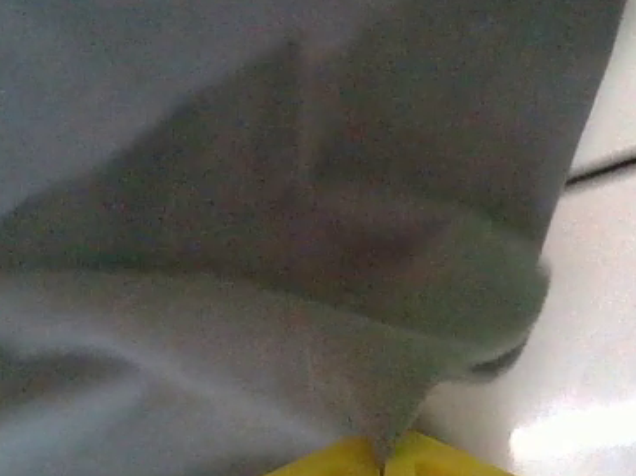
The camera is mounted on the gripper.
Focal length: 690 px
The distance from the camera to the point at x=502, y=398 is 17cm.
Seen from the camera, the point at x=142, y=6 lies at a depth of 16cm.
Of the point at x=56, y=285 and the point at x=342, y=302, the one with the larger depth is the point at x=56, y=285.
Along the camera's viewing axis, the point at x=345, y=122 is 15cm out.
